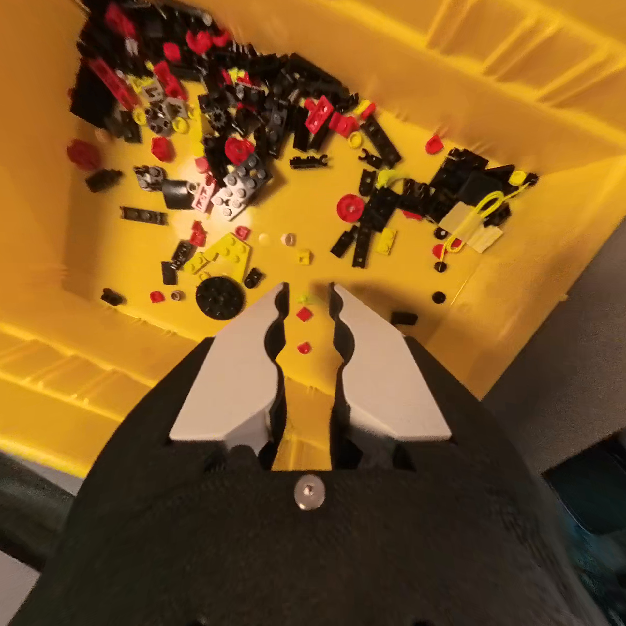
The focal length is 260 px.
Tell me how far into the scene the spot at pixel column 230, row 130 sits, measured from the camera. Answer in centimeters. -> Depth: 15.0 cm.
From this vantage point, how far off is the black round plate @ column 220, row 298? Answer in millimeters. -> It's about 181 mm away.
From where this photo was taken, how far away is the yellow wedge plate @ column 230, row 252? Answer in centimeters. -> 17.1 cm.
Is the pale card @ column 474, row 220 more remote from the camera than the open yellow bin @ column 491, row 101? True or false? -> true
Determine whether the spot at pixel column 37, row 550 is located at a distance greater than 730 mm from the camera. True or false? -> true
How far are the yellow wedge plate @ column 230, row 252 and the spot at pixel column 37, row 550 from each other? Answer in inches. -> Estimated: 99.1 in.
